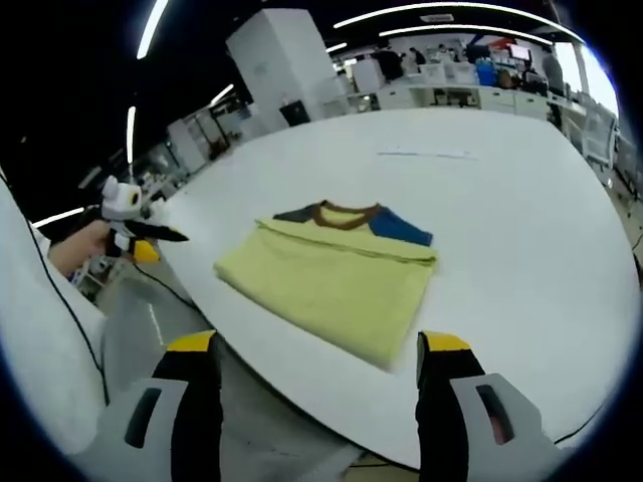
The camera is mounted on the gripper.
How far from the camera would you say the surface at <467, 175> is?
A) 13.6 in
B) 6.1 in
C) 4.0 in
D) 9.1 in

A

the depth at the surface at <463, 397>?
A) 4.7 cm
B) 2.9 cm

A

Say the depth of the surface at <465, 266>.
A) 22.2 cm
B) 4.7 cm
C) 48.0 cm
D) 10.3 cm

A

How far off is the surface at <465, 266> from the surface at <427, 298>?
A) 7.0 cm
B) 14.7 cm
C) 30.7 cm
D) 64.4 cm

A

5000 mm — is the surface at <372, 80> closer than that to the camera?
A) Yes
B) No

A

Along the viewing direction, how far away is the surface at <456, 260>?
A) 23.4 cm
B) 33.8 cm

A

